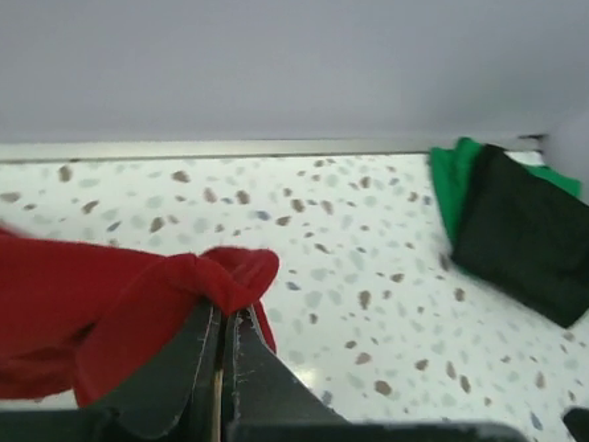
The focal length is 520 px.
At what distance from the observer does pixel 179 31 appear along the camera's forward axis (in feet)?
1.54

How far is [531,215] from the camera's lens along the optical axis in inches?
28.15

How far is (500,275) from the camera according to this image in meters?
0.68

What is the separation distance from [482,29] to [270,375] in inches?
23.50

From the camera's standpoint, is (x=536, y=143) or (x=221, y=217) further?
(x=536, y=143)

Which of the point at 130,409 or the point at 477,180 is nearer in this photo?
the point at 130,409

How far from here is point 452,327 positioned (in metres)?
0.66

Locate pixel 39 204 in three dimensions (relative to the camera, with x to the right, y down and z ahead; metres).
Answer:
(-0.268, -0.017, 0.520)

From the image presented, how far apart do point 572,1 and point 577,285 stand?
0.35 metres

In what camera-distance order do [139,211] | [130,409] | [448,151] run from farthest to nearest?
1. [448,151]
2. [139,211]
3. [130,409]

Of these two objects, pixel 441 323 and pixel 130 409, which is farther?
pixel 441 323

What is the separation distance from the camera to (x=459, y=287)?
2.253 feet

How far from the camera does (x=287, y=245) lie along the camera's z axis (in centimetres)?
61.5

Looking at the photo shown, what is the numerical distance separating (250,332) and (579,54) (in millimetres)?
735

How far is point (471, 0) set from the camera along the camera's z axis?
0.54m

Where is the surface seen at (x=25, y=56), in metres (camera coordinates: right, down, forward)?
(-0.242, -0.149, 0.445)

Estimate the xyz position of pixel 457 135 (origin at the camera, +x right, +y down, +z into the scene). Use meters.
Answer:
(0.246, -0.130, 0.804)

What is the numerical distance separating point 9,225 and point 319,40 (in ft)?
1.21

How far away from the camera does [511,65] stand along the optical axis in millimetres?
675

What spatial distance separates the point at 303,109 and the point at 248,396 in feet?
1.93

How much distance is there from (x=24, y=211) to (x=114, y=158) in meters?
0.12

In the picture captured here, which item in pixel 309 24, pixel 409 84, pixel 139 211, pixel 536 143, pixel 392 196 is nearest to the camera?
pixel 309 24

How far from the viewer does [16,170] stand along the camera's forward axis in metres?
0.53
